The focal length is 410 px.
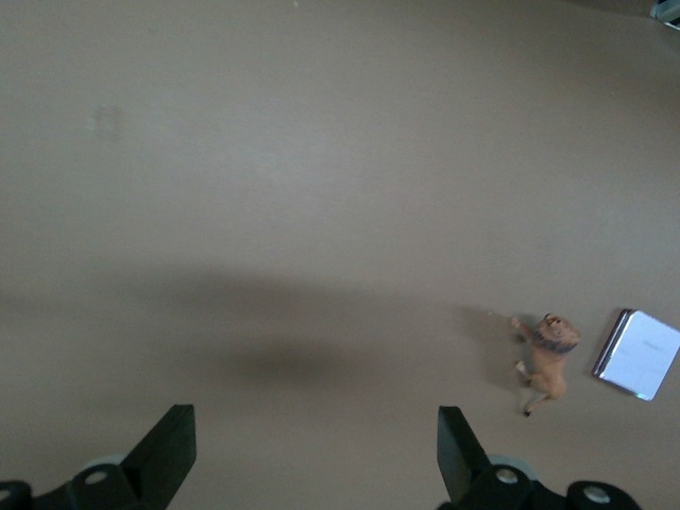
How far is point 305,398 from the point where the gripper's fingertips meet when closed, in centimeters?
25.8

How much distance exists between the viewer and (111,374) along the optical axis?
372mm

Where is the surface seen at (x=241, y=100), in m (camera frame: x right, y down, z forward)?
(-0.090, -0.141, 0.363)

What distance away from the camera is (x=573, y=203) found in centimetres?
43.6

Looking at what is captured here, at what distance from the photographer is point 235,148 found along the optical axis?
0.367 m

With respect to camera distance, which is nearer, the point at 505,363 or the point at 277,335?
the point at 277,335

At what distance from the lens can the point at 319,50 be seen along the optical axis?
1.212 ft

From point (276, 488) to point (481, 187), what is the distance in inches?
14.51

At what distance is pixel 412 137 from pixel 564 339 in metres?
0.244

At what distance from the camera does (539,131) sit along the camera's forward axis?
16.48 inches

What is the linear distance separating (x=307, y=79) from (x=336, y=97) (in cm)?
3.0

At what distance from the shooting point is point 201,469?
39.8 centimetres

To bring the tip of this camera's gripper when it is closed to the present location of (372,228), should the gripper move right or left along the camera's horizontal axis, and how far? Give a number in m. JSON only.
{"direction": "right", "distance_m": 0.038}

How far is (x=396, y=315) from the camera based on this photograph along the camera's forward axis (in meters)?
0.415

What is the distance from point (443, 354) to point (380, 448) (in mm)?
119

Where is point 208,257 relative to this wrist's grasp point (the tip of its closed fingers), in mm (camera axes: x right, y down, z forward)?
(-112, -64, 211)

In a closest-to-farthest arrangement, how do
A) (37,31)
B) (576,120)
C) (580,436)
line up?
(37,31)
(576,120)
(580,436)

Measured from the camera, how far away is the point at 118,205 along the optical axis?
1.166 ft

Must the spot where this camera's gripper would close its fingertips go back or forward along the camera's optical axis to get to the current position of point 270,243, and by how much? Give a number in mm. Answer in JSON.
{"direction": "forward", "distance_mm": 219}

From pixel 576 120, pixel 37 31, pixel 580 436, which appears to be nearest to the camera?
pixel 37 31

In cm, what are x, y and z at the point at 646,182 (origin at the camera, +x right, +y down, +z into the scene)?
(33.4, -8.5, 44.9)

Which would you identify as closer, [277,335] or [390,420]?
[277,335]

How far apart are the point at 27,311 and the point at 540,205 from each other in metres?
0.496

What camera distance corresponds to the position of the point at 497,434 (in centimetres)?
45.5

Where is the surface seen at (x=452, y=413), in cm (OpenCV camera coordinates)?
(3.7, 5.3, 14.0)

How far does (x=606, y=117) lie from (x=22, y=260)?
577 millimetres

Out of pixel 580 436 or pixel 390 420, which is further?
pixel 580 436
